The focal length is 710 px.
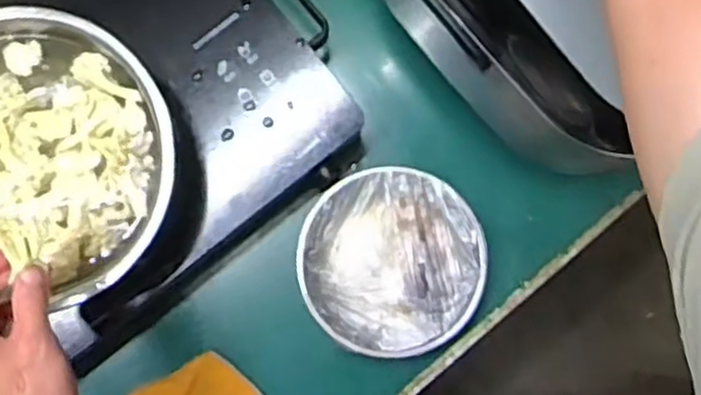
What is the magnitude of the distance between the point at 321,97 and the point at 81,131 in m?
0.21

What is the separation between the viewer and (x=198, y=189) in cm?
66.1

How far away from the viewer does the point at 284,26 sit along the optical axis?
64.9 cm

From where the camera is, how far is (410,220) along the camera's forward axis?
67.4 cm

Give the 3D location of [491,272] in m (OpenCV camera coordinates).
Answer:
(0.141, 0.075, 0.712)

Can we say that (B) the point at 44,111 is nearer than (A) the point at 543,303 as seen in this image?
Yes

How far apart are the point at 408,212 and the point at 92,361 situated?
0.33 m

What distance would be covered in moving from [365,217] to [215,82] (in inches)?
7.38

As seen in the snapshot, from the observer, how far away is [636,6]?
282 millimetres

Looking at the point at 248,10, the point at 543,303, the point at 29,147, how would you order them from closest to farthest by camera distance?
1. the point at 29,147
2. the point at 248,10
3. the point at 543,303

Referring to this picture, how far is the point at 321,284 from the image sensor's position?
66.3 cm

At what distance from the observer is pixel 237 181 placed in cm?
65.6

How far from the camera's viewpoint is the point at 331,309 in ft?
2.17

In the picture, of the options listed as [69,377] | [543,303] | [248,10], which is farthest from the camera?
[543,303]

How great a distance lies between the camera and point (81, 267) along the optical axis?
1.935ft

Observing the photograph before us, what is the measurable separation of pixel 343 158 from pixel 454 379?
1026mm

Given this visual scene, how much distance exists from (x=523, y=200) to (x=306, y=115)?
9.12 inches

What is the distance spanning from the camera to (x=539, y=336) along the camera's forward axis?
150.2cm

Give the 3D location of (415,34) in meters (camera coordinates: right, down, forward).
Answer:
(0.060, -0.152, 0.666)

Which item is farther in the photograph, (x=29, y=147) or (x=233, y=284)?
(x=233, y=284)

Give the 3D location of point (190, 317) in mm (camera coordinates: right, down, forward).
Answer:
(-158, 118, 703)

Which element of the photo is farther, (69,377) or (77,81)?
(77,81)

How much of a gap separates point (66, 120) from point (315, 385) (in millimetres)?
340
